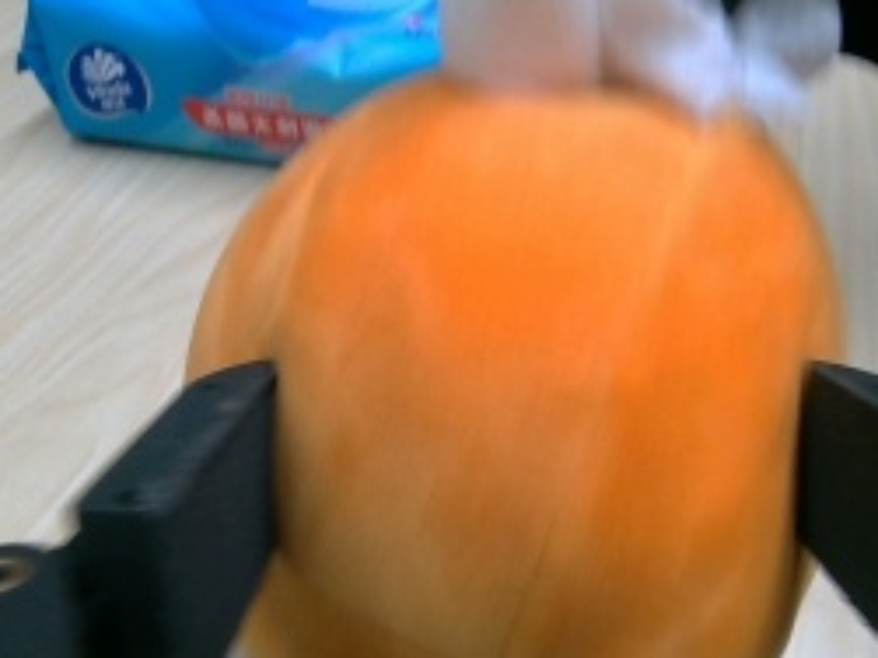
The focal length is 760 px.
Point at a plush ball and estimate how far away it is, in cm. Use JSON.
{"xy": [519, 278], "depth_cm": 8.3}
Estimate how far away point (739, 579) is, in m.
0.085
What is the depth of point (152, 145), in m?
0.305
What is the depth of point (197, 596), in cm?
7.0
